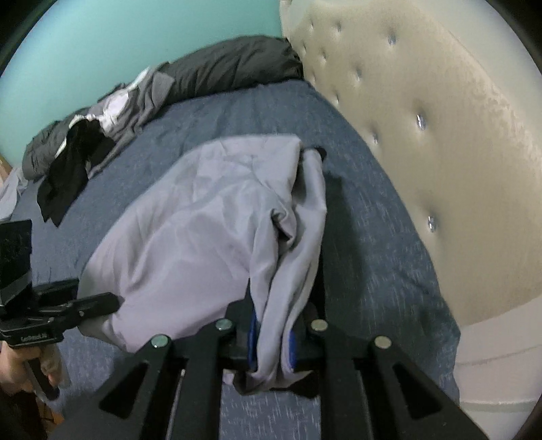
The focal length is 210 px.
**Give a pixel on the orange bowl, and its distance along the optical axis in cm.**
Not visible.

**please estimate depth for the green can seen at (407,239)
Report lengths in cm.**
No green can in view.

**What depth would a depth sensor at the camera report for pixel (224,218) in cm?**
About 15.4 centimetres.

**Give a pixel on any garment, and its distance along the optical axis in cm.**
(204,216), 15.9 centimetres

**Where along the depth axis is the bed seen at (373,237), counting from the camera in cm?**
About 23.8 centimetres.

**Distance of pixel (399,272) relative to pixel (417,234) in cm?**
About 7.0 centimetres.

